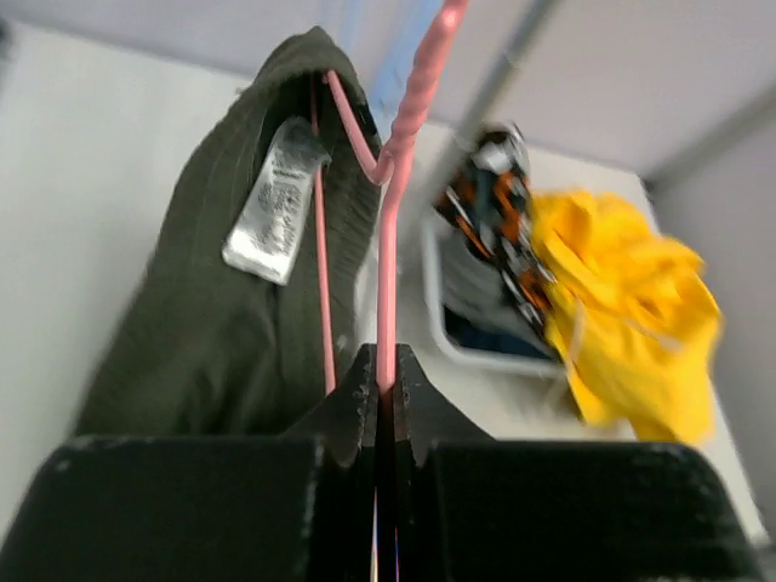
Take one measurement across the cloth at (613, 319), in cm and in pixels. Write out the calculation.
Actual size ≈ 20.2 cm
Endpoints: (546, 329), (715, 304)
Size in pixels = √((715 - 546)² + (329 - 304)²) = 171 px
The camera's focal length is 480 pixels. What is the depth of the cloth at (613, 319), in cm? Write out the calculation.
Depth = focal length × actual size / size in pixels = 480 × 20.2 / 171 = 56.7 cm
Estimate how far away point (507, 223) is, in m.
0.514
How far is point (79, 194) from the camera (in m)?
0.538
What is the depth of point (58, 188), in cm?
53.3
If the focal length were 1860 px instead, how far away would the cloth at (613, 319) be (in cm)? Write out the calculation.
Depth = focal length × actual size / size in pixels = 1860 × 20.2 / 171 = 219.7 cm
